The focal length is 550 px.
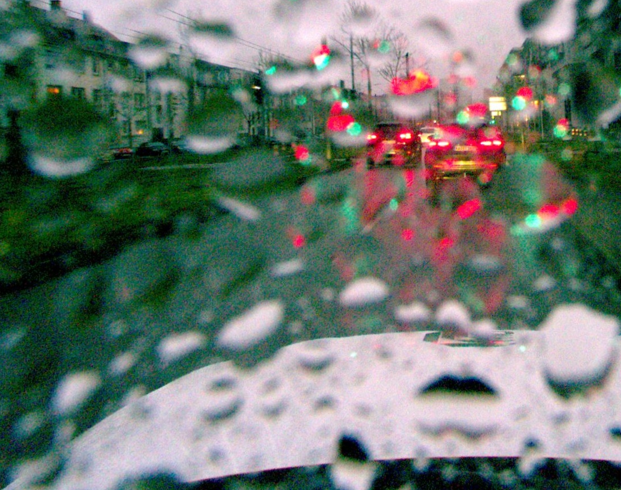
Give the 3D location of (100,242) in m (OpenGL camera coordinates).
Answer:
(-2.44, 0.11, -7.91)

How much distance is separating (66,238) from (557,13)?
13.7 metres

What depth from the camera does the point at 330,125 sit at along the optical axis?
21888mm

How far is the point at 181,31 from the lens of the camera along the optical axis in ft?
114

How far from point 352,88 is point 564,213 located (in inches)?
661

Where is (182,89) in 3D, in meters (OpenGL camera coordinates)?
(-16.39, 20.58, -78.16)

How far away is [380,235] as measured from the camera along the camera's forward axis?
7783mm

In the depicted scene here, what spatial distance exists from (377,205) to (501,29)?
188 feet

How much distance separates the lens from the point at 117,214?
10.2 m

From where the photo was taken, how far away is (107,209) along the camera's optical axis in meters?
11.1

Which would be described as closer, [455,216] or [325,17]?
[455,216]

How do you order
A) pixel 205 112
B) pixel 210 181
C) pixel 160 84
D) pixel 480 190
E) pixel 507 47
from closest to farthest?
pixel 480 190 < pixel 210 181 < pixel 507 47 < pixel 160 84 < pixel 205 112

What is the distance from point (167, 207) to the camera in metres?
10.4

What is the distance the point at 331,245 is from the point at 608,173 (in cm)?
767

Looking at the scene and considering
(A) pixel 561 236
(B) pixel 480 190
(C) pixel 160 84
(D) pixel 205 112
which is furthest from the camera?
(D) pixel 205 112

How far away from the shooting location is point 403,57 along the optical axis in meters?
45.0

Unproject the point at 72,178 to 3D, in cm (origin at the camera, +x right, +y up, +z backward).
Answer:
(-807, 254, -2254)

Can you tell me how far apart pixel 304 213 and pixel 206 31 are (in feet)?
93.9

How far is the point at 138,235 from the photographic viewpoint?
28.3ft

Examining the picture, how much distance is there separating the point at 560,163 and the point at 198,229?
1079cm

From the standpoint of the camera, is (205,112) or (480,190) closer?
(480,190)

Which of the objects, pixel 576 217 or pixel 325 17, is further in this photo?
pixel 325 17

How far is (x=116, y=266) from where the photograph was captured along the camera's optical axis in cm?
751
